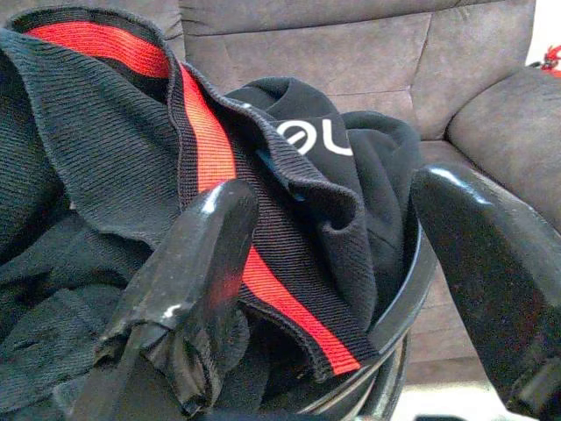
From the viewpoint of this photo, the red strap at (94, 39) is 5.0 inches away.
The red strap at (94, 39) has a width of 0.4 inches.
